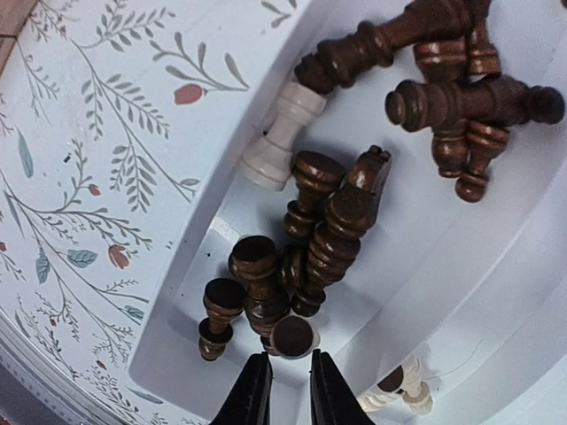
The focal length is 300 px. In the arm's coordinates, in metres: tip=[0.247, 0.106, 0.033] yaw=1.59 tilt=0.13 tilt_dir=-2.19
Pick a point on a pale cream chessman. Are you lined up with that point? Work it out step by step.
Pale cream chessman: pixel (267, 159)
Going straight down, the gripper lands at: (288, 365)
Offset right in the picture ≈ -0.006 m
Offset up in the picture ≈ 0.065 m
Picture right, in the arm's axes = (cos(yaw), sin(yaw)) = (cos(1.59), sin(1.59)) = (-0.019, 1.000)
Picture up, in the arm's axes = (-sin(yaw), cos(yaw)) = (-1.000, -0.019)
Move = offset right × picture right + offset up × picture up = -0.006 × (-0.019, 1.000) + 0.065 × (-1.000, -0.019) = (-0.065, -0.007) m
Target = tip + move = (0.247, 0.106) + (-0.065, -0.007) = (0.182, 0.099) m
Distance to move = √((-0.065)² + (-0.007)²) = 0.065 m
Lined up (within 0.02 m)? 0.065 ≥ 0.02, so no
